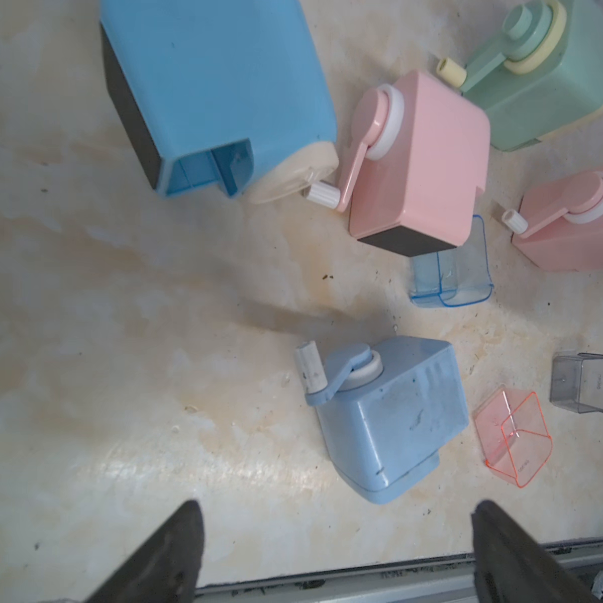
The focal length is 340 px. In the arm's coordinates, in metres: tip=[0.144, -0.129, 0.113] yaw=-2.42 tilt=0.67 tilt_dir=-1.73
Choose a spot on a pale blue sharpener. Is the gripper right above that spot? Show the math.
Pale blue sharpener: at (393, 418)
Where the gripper would land: (232, 410)
Offset right in the picture ≈ 0.067 m
Offset up in the picture ≈ 0.000 m
Picture right, in the arm's axes = (cos(yaw), sin(yaw)) = (cos(-2.42), sin(-2.42)) = (-0.751, -0.661)
Picture up, in the arm's axes = (-sin(yaw), cos(yaw)) = (0.661, -0.751)
Move = offset right * picture right + offset up * picture up = 0.067 * (-0.751, -0.661) + 0.000 * (0.661, -0.751) = (-0.050, -0.044) m
Target = tip + move = (0.144, -0.129) + (-0.050, -0.044) = (0.094, -0.173) m
Distance to move = sqrt((-0.050)^2 + (-0.044)^2) = 0.067 m
Lined up (within 0.02 m)? 0.067 >= 0.02, so no
